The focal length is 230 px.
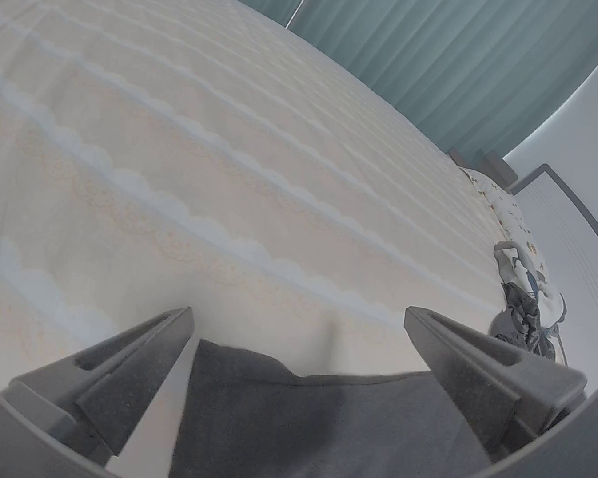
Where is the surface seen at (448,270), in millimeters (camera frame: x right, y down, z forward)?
(217, 51, 304)

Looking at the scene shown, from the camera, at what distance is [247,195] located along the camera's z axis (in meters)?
0.167

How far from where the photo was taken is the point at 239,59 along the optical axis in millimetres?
288

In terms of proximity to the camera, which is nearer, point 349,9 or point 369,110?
point 369,110

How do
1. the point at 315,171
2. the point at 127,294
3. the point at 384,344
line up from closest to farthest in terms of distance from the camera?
the point at 127,294 < the point at 384,344 < the point at 315,171

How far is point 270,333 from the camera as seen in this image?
0.417 ft

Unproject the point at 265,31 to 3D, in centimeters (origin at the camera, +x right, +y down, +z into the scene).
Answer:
(-9.7, -58.3, 48.7)

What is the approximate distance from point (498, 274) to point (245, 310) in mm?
642

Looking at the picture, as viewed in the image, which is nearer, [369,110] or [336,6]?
[369,110]

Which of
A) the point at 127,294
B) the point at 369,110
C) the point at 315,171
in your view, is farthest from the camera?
the point at 369,110

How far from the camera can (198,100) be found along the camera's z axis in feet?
0.611

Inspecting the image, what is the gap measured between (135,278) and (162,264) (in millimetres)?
16

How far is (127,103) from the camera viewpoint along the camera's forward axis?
0.136m

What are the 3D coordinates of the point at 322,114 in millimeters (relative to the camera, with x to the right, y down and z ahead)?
(39, -199, 335)

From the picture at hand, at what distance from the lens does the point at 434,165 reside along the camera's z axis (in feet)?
2.167

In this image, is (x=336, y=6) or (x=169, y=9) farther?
(x=336, y=6)

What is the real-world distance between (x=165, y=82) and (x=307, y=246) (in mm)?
208

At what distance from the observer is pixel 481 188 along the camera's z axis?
100.2 cm

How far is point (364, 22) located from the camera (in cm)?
87.2

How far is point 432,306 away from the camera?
0.233 m

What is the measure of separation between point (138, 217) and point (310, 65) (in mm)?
600

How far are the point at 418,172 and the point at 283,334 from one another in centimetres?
49.5
